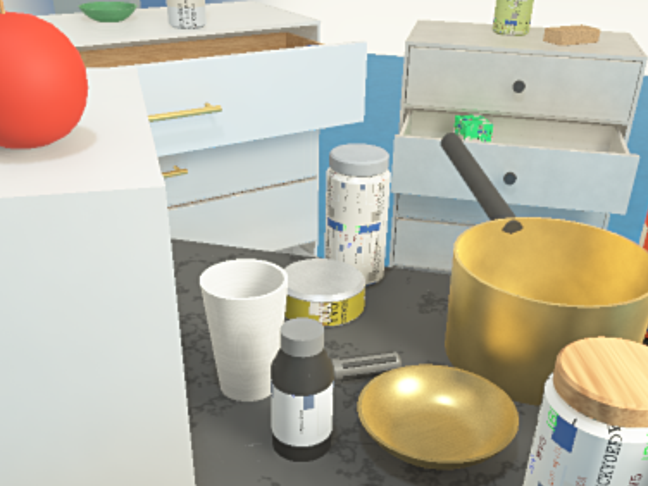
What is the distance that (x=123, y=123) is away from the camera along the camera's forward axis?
0.473m

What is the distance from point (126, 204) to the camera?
1.236 feet

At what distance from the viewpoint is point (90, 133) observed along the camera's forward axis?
45.3cm

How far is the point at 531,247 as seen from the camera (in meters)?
0.717

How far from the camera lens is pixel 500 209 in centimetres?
71.9

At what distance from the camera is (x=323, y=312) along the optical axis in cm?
69.0
